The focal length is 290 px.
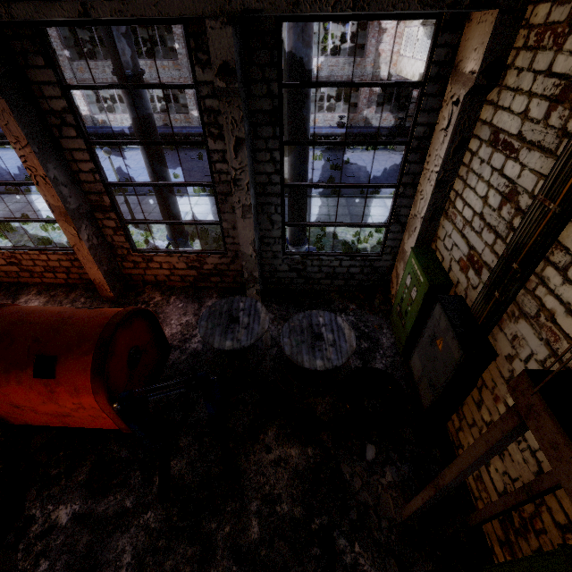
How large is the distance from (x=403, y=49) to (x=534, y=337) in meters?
23.2

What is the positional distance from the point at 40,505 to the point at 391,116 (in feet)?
91.3

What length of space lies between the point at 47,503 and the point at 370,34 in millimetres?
27347

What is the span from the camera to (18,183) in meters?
7.36

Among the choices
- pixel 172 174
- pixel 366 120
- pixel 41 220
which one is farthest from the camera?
pixel 366 120

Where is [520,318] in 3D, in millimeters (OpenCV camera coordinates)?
(3355, 466, 4090)

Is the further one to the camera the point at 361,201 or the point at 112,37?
the point at 361,201

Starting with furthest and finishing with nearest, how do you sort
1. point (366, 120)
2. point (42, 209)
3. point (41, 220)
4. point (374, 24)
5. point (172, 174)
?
point (366, 120), point (374, 24), point (172, 174), point (42, 209), point (41, 220)

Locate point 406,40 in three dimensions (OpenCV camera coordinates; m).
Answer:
(8.29, -16.91, 19.72)

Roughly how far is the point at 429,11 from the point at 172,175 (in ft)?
56.4

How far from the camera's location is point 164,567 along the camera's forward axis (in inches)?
177

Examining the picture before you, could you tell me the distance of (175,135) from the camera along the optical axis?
22.5m

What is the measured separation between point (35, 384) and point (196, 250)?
4779 mm

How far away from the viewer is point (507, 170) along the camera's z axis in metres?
4.43

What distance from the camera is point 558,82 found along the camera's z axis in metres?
3.58

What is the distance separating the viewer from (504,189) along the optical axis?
4.48 meters

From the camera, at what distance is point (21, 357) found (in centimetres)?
511

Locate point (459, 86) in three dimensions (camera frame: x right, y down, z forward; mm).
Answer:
(3103, -3566, 5105)

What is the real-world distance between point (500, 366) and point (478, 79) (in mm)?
4631

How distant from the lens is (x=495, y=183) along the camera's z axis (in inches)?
185

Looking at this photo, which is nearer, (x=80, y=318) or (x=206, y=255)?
(x=80, y=318)

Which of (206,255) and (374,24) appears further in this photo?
(374,24)

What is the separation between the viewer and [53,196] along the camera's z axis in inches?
261
